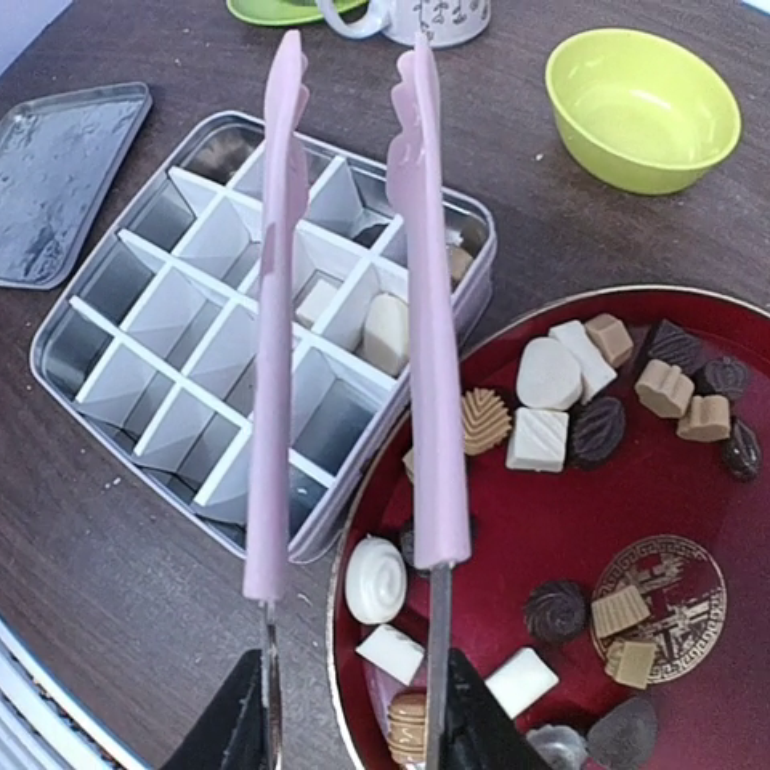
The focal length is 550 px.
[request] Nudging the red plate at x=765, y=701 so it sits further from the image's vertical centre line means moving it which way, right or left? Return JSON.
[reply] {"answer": "right"}
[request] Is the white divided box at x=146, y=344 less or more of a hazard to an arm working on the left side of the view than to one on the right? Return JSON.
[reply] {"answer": "more"}
